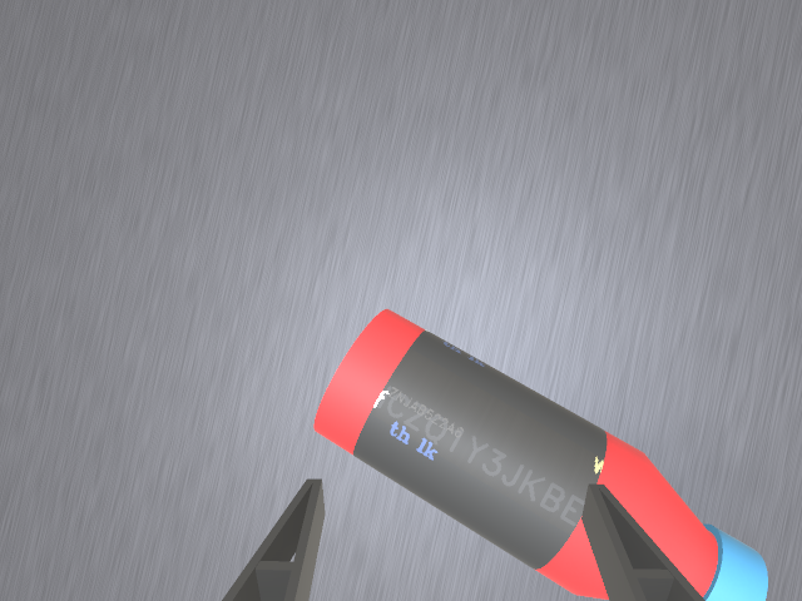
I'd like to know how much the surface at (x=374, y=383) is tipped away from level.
10°.
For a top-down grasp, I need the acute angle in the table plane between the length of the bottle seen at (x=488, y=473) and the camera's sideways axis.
29°.
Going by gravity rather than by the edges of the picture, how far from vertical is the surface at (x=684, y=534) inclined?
47°.
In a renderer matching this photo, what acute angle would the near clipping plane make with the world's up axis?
79°.
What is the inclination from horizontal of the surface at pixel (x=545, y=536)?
20°.
